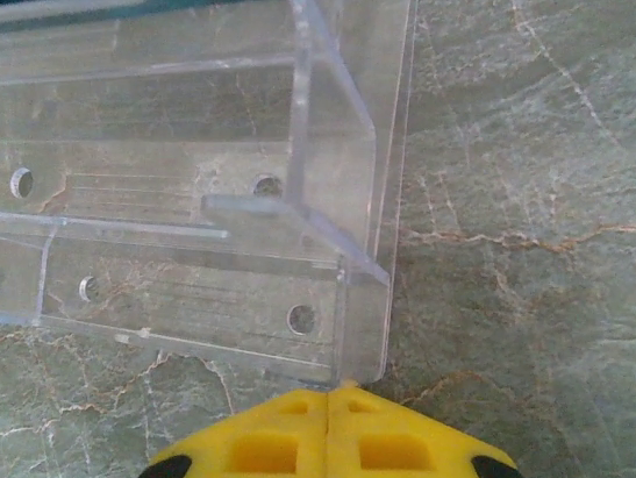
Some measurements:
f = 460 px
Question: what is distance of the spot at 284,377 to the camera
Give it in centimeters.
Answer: 10.4 cm

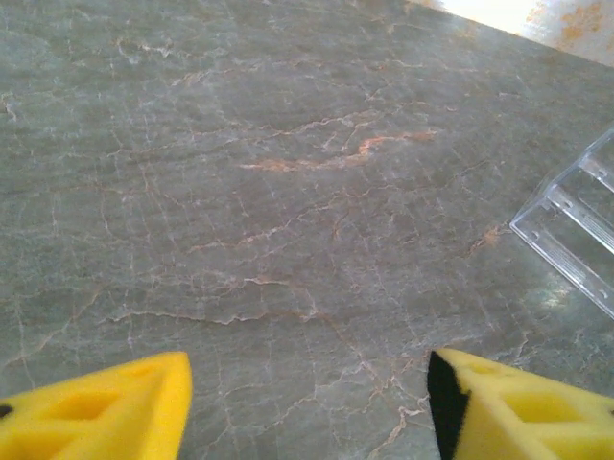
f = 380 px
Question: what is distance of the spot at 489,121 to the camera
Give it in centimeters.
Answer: 36.3 cm

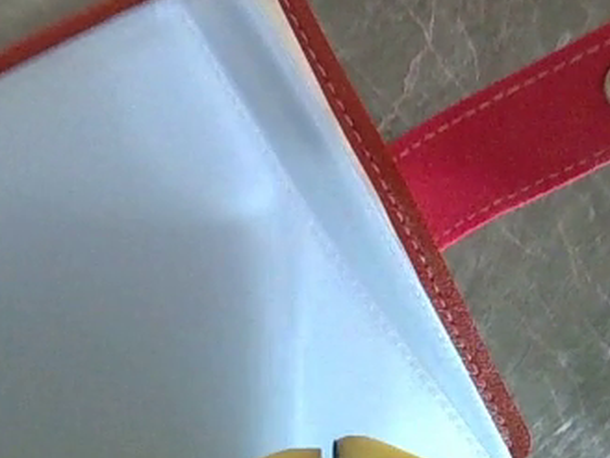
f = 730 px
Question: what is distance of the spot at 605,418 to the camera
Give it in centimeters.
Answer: 16.1 cm

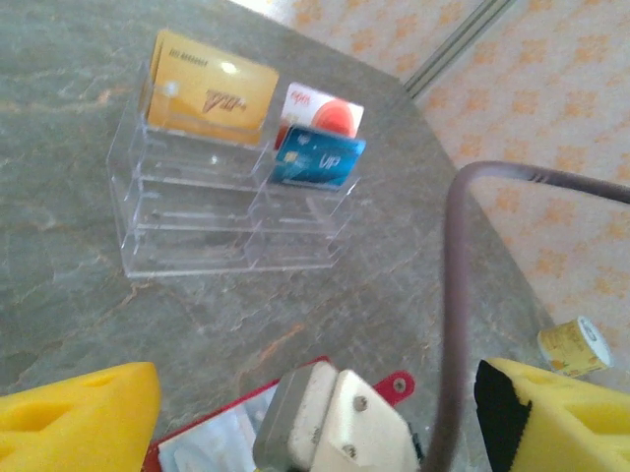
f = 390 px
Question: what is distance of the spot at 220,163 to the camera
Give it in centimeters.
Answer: 27.5 cm

